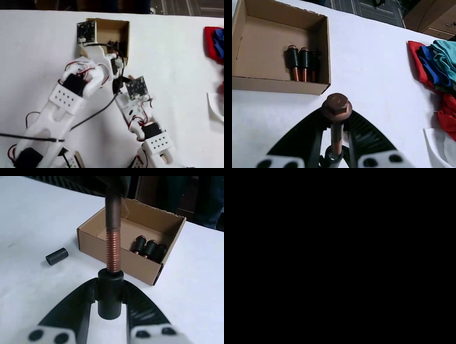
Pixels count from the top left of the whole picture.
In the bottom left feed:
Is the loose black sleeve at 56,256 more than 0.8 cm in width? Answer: yes
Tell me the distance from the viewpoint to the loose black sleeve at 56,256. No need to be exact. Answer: 27 cm
